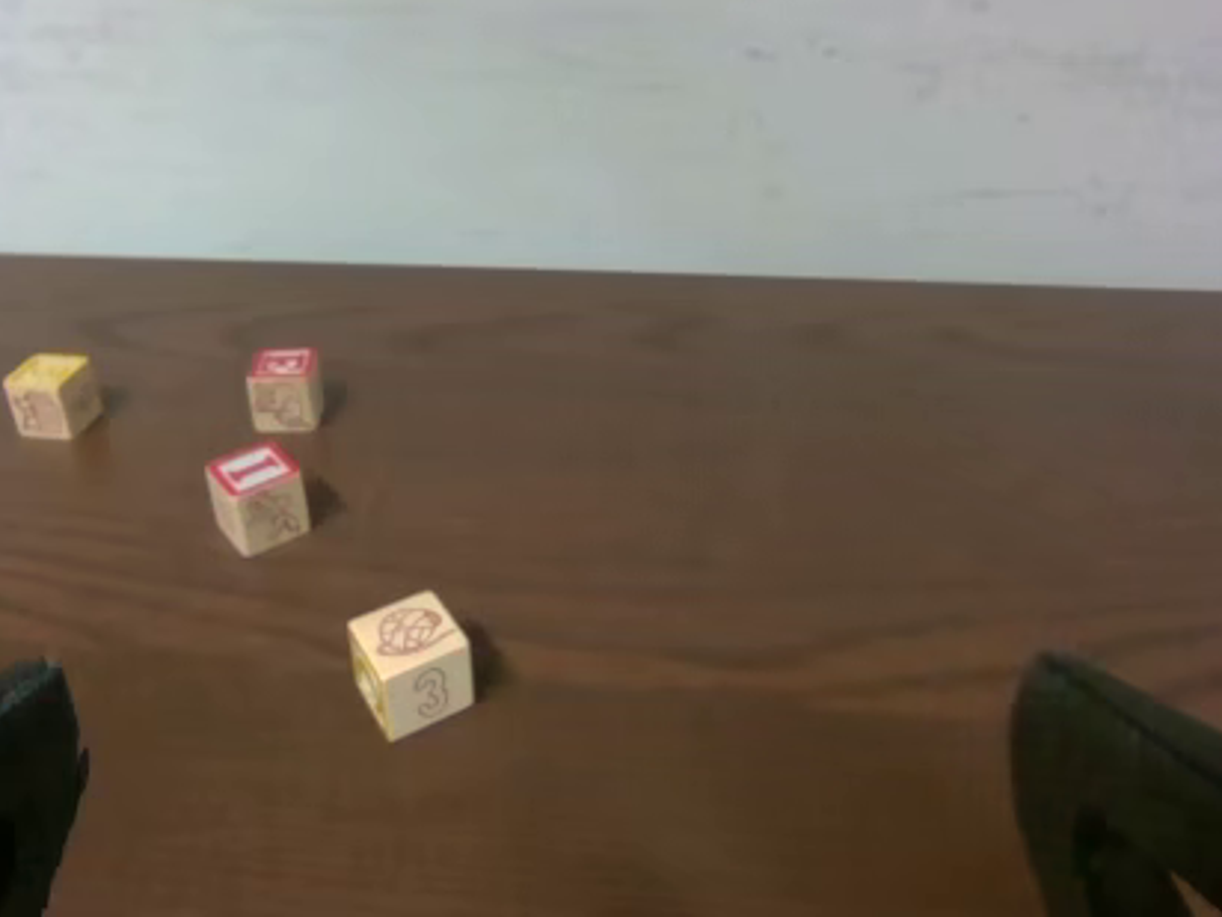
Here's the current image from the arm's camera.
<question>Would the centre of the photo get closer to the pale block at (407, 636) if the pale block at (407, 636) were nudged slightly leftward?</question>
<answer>No</answer>
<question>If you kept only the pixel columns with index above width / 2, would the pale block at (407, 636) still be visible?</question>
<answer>No</answer>
